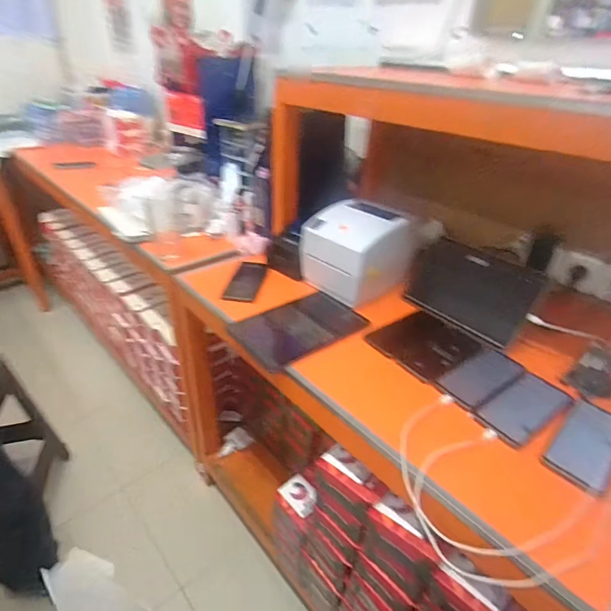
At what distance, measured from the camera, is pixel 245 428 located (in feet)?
4.508

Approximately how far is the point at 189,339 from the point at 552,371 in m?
0.819

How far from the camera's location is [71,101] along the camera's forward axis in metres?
2.272

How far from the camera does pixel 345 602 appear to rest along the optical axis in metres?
0.798

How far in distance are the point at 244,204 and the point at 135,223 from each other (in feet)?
1.172

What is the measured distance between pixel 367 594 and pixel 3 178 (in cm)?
220.1

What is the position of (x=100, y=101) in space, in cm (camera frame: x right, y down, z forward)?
(-99.3, -99.0, 194.8)

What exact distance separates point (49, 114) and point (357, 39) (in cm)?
163.5

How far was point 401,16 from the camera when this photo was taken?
1110mm

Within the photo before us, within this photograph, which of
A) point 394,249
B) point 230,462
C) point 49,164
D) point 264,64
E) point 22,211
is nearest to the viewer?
point 394,249

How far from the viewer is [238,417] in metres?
1.390

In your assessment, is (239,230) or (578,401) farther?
(239,230)

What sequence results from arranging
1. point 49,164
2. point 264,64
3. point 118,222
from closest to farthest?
point 118,222, point 264,64, point 49,164

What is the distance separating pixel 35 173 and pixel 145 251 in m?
1.101

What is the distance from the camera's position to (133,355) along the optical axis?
59.37 inches

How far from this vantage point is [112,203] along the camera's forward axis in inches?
44.56

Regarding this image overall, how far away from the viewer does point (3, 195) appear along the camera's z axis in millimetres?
1920

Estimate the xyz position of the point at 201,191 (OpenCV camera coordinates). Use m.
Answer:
(-0.308, -0.337, 1.194)

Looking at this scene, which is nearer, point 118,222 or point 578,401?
point 578,401

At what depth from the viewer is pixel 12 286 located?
83.60 inches

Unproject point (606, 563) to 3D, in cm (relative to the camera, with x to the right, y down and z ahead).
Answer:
(35.4, 30.5, 47.4)

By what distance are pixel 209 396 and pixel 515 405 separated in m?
0.795

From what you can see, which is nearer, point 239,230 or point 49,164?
point 239,230
